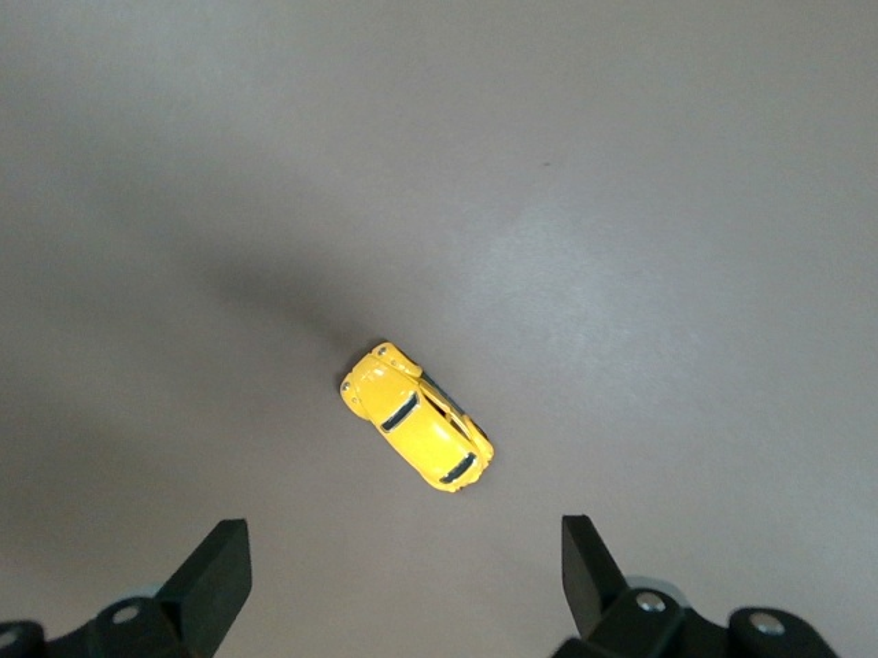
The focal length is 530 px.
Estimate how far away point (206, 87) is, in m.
0.307
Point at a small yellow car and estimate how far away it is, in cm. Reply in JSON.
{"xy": [388, 390], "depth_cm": 30.0}
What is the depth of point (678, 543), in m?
0.353
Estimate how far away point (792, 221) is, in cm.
32.6
